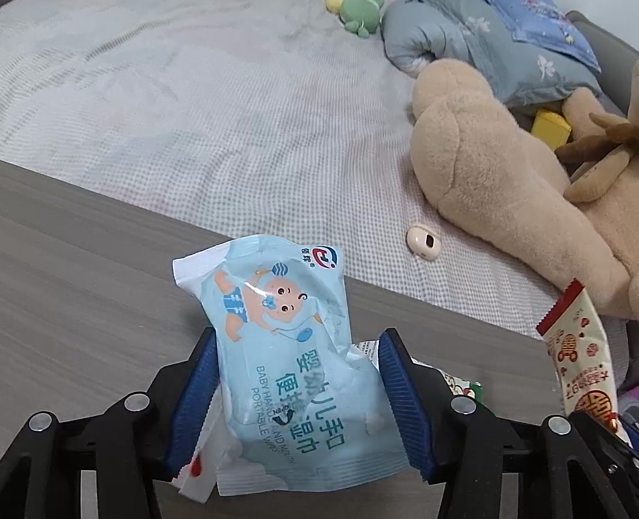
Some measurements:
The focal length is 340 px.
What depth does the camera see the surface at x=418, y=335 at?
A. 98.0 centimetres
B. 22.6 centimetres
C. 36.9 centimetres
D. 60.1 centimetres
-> B. 22.6 centimetres
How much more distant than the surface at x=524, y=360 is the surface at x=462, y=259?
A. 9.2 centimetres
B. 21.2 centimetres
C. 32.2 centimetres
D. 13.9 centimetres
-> B. 21.2 centimetres
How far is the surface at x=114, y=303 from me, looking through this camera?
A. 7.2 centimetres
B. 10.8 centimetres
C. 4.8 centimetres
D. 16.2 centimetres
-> D. 16.2 centimetres
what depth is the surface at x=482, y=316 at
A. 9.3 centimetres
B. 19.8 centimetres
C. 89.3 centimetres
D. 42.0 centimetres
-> D. 42.0 centimetres
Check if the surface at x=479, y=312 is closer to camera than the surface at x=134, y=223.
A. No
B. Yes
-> A. No
